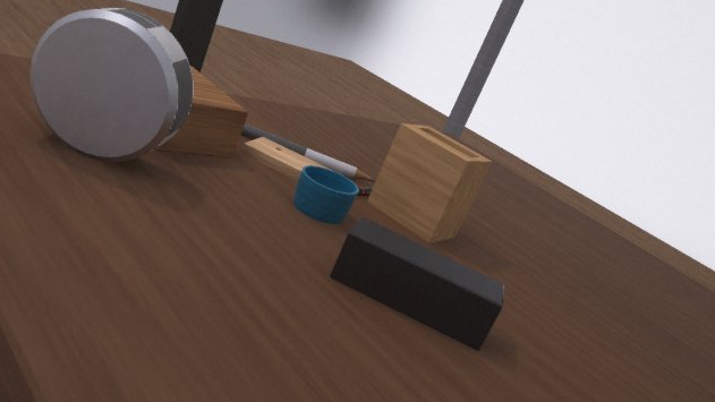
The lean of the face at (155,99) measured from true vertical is 0°.
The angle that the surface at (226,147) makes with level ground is 90°.
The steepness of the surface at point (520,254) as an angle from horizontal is 0°.
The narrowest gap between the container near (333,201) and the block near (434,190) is 0.046 metres.
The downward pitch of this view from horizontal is 18°.
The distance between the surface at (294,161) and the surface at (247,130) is 0.057 metres.
